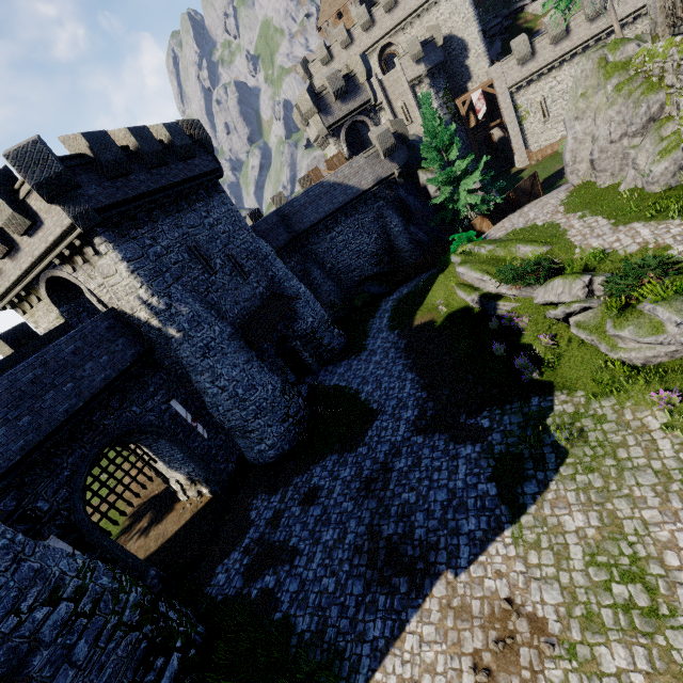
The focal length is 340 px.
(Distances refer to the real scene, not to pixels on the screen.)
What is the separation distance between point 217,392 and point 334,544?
9.27 meters

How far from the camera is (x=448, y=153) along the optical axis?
24.7 metres

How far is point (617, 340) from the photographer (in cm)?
1149

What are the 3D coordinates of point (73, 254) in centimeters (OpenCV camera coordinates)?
(-1194, -387, 1519)

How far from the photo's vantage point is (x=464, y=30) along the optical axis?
129 ft

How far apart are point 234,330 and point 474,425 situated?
12.9 metres

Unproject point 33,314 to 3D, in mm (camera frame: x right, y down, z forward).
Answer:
(-16890, -1493, 18734)

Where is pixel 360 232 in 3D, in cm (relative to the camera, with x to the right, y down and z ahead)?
(167, -980, 3059)

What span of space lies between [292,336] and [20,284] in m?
14.4

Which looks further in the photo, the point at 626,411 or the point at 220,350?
the point at 220,350

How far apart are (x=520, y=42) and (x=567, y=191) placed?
77.5 feet

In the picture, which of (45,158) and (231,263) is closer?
(45,158)

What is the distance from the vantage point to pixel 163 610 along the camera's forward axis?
11.9m

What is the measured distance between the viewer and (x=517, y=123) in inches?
1483

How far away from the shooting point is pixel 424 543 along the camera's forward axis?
1062cm

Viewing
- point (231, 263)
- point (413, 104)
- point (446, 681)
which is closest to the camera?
point (446, 681)

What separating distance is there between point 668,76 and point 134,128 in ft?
79.5

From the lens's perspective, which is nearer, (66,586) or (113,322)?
(66,586)

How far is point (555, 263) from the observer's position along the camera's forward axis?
16.0 m

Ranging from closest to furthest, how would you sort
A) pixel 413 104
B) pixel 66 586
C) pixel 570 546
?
pixel 570 546
pixel 66 586
pixel 413 104

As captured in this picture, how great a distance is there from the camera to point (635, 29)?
3194 centimetres

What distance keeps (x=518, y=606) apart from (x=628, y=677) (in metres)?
2.08

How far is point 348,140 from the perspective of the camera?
35.2 meters
